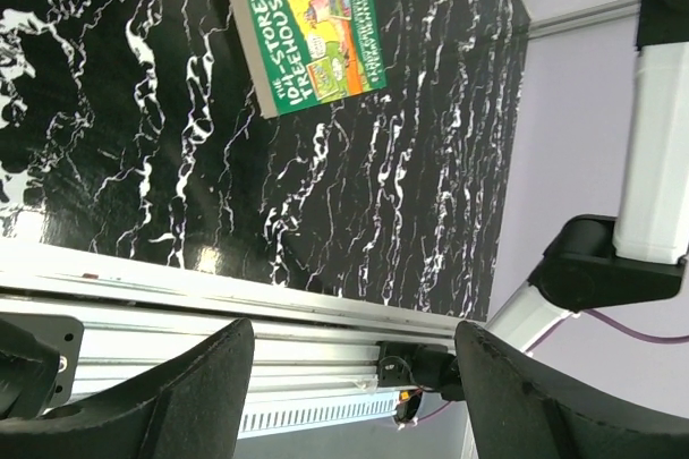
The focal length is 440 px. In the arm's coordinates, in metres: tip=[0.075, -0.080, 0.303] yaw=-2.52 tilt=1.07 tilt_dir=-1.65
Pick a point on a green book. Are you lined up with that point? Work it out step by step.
Green book: at (311, 48)
Going straight down, the gripper lands at: (66, 263)
Gap right in the picture ≈ 0.239 m
Gap up in the picture ≈ 0.221 m
Picture right, in the arm's axes = (cos(yaw), sin(yaw)) = (cos(-2.52), sin(-2.52)) = (-0.813, -0.582)
Picture up, in the arm's axes = (-sin(yaw), cos(yaw)) = (0.582, -0.813)
Move = gap right × picture right + gap up × picture up = 0.239 × (-0.813, -0.582) + 0.221 × (0.582, -0.813) = (-0.066, -0.319) m
New position = tip + move = (0.075, -0.080) + (-0.066, -0.319) = (0.009, -0.399) m
Length of the move = √((-0.066)² + (-0.319)²) = 0.326 m
Lined up (within 0.02 m)? 0.326 ≥ 0.02, so no
